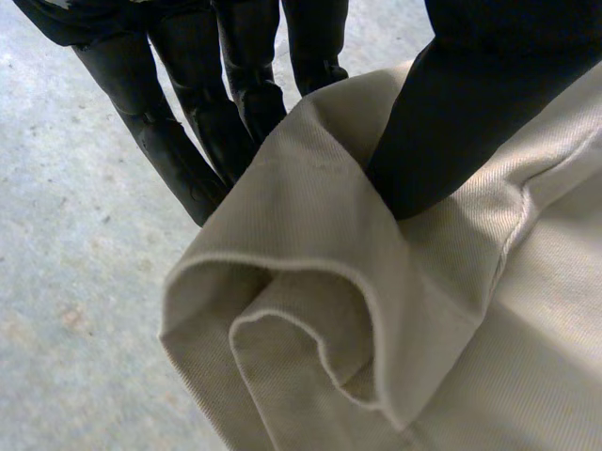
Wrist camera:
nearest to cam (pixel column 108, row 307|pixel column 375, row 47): pixel column 108, row 307
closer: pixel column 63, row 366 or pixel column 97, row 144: pixel column 63, row 366
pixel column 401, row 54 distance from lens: 79.5 cm
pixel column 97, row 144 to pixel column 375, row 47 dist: 57.3 cm
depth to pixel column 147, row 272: 54.8 cm
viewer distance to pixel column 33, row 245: 53.7 cm
